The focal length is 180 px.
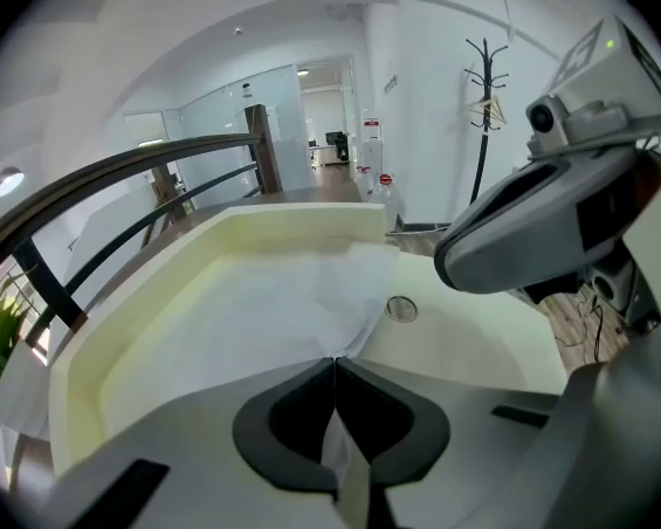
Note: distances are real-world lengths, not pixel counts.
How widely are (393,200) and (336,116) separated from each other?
4459 mm

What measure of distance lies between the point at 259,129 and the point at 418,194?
1.488 metres

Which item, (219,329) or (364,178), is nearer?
(219,329)

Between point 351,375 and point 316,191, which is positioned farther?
point 316,191

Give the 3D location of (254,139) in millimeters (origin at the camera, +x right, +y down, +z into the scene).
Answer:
(-570, -941, 1125)

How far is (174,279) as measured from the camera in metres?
0.170

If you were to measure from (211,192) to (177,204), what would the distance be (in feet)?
10.685

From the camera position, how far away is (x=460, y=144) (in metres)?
1.135

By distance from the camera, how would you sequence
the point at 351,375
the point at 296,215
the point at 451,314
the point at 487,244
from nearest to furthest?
the point at 487,244 → the point at 351,375 → the point at 451,314 → the point at 296,215

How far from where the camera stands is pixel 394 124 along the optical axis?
1.466m

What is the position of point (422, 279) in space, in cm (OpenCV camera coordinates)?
(9.1, 1.4, 16.1)

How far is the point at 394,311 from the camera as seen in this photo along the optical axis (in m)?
0.136

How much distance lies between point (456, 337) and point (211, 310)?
220 millimetres

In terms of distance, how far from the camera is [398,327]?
0.410ft

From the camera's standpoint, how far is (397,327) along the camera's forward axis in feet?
0.410

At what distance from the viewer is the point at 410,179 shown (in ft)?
4.603

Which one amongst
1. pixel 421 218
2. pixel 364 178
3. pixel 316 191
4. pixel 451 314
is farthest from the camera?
pixel 364 178

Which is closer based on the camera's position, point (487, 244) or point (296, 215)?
point (487, 244)

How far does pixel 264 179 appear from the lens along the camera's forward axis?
4.446 ft

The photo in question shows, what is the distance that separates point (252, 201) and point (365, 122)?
2.494m

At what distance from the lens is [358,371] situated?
0.268 feet

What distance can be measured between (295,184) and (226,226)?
3.531 metres

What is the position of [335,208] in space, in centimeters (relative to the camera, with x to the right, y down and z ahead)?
(0.5, -5.6, 17.4)
